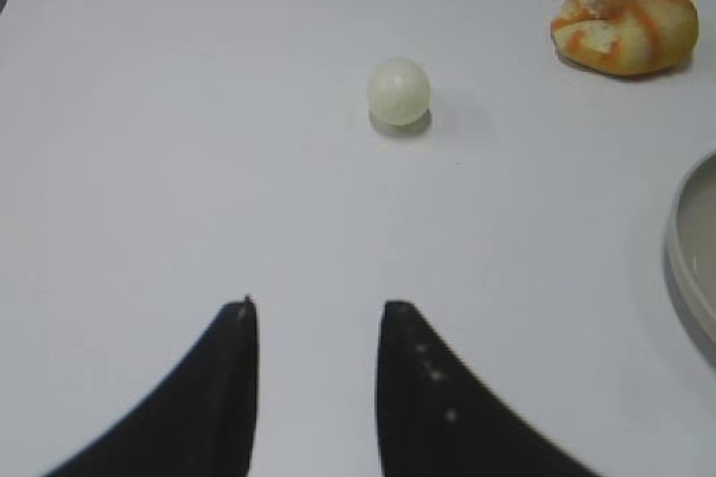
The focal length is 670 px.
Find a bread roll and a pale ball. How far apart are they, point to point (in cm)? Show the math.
Bread roll: at (623, 25), depth ≈ 48.3 cm
Pale ball: at (399, 91), depth ≈ 44.8 cm
Difference in the image plane ≈ 17.3 cm
Depth difference = 48.3 - 44.8 = 3.5 cm
Total distance = sqrt(difference in the image plane^2 + depth difference^2) = sqrt(17.3^2 + 3.5^2) = 17.7 cm
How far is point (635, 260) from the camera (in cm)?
39.0
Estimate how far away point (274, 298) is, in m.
0.387
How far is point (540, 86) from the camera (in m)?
0.500
